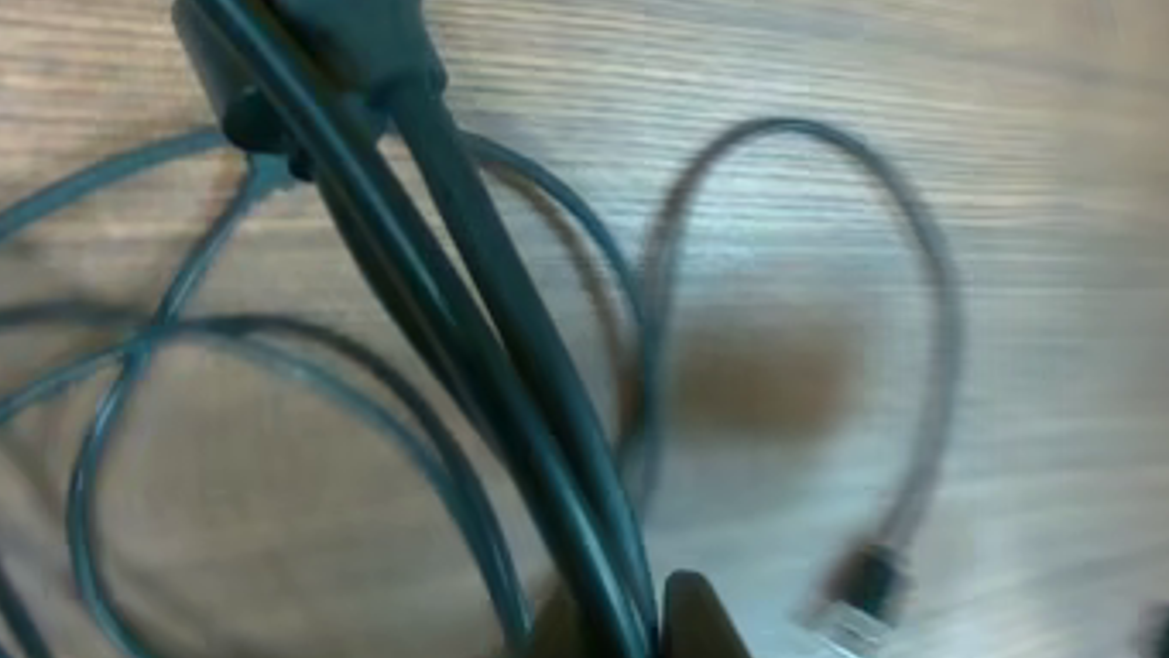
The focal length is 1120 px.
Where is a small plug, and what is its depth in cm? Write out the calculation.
Position in the image: (862, 604)
Opposite edges: (843, 653), (882, 546)
Span in the image = √((882 - 843)² + (653 - 546)²) = 114 px
Actual span ≈ 3.3 cm
Distance from the camera = focal length · actual span / span in the image = 1120 · 3.3 / 114 = 32.4 cm
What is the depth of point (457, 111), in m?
0.248
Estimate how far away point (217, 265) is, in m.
0.220
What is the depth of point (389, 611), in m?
0.246
